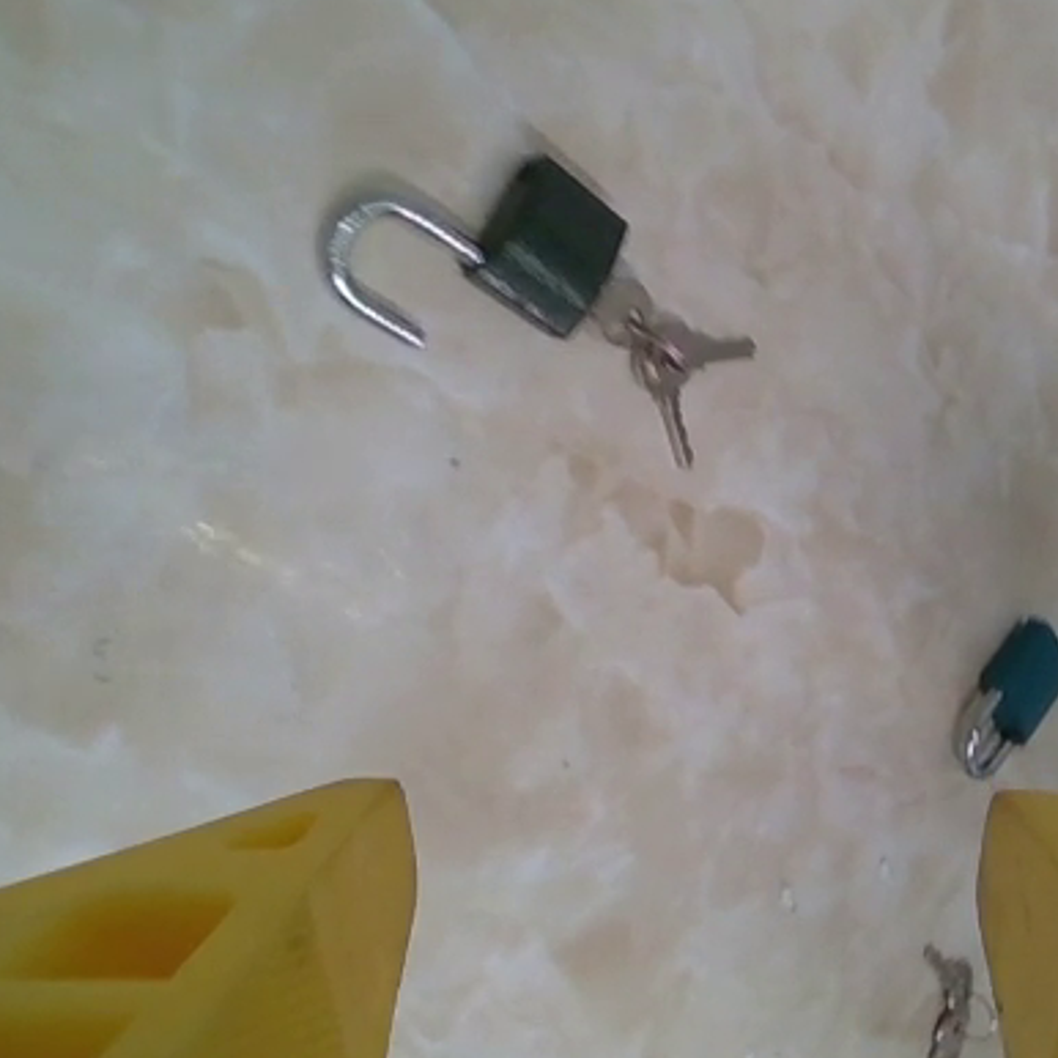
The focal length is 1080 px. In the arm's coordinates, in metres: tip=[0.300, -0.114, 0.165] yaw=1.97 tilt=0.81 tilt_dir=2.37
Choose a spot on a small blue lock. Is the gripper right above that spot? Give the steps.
Small blue lock: at (1018, 686)
Going straight down, the gripper lands at: (136, 528)
Error right in the picture ≈ 0.294 m
Error up in the picture ≈ -0.107 m
Picture right, in the arm's axes = (cos(yaw), sin(yaw)) = (cos(1.97), sin(1.97)) = (-0.389, 0.921)
Picture up, in the arm's axes = (-sin(yaw), cos(yaw)) = (-0.921, -0.389)
Move = error right × picture right + error up × picture up = 0.294 × (-0.389, 0.921) + (-0.107) × (-0.921, -0.389) = (-0.016, 0.312) m
New position = tip + move = (0.300, -0.114) + (-0.016, 0.312) = (0.284, 0.198) m
Length of the move = √((-0.016)² + 0.312²) = 0.312 m
Lined up (within 0.02 m)? 0.312 ≥ 0.02, so no
